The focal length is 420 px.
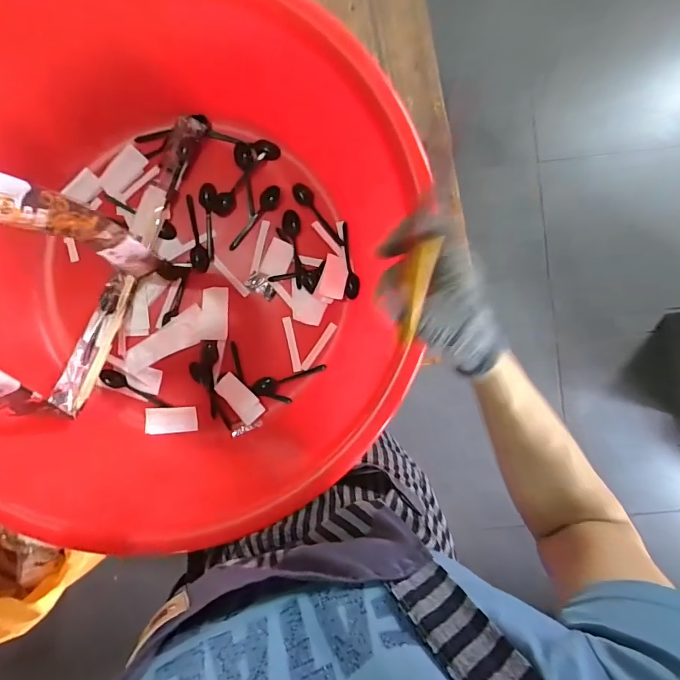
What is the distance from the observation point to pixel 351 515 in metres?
0.353

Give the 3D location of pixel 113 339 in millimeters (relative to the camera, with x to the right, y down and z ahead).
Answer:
(-365, 0, 675)

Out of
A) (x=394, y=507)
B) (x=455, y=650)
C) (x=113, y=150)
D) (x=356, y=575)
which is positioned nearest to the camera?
(x=455, y=650)

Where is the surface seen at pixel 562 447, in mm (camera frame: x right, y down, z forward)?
(190, 92, 358)

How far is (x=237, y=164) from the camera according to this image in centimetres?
67.7

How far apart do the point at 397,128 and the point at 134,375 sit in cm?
54.7

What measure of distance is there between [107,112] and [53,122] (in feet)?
0.244

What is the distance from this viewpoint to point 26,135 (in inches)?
23.51

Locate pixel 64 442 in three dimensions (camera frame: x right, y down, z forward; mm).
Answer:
(-433, 161, 657)

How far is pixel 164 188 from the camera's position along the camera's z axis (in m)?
0.677

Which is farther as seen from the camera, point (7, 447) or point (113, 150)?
point (113, 150)

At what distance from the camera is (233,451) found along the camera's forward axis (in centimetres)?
70.9

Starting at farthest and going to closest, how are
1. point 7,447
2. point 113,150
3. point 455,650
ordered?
point 113,150 > point 7,447 > point 455,650

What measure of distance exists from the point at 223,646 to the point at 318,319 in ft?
1.608

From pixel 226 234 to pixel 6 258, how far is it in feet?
1.095

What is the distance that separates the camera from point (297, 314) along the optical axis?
0.688 metres

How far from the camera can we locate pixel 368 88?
485mm

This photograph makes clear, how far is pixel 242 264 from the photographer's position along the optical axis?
2.251 feet

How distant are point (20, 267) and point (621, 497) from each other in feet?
6.240

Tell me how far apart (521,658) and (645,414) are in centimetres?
127.3

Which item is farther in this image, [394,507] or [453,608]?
[394,507]

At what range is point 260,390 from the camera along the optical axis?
691 millimetres

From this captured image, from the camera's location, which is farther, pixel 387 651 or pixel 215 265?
pixel 215 265
